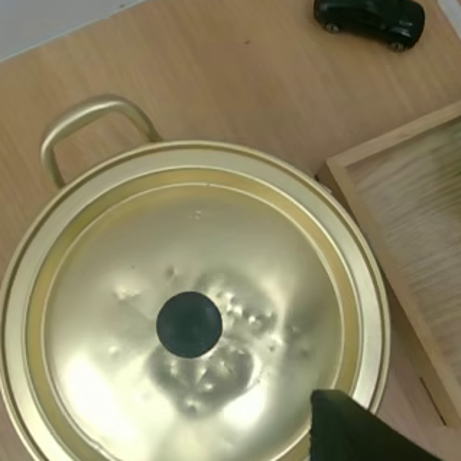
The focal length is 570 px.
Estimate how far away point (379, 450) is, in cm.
8.3
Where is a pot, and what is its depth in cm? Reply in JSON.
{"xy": [192, 349], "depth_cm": 22.3}
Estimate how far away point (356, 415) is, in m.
0.097
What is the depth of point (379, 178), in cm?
32.9
